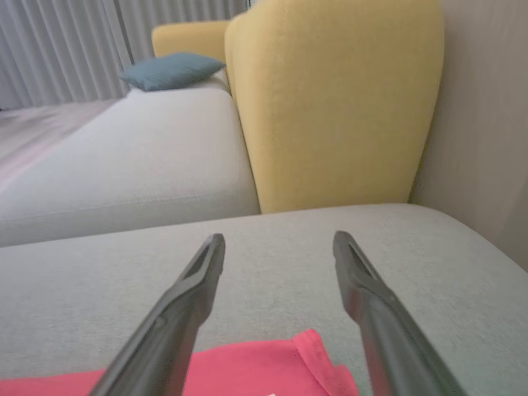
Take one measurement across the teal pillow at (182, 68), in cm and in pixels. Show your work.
Physical span ≈ 53.2 cm
Opposite edges: (126, 82), (219, 60)
Apparent span = √((219 - 126)² + (82 - 60)²) = 96 px
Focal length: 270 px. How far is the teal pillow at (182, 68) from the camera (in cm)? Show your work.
Distance from the camera = focal length · physical span / apparent span = 270 · 53.2 / 96 = 149.6 cm
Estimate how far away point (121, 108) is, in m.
1.065
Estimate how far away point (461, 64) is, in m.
0.418
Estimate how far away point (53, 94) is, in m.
3.048
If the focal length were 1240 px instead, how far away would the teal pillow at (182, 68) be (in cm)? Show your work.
Distance from the camera = focal length · physical span / apparent span = 1240 · 53.2 / 96 = 687.2 cm
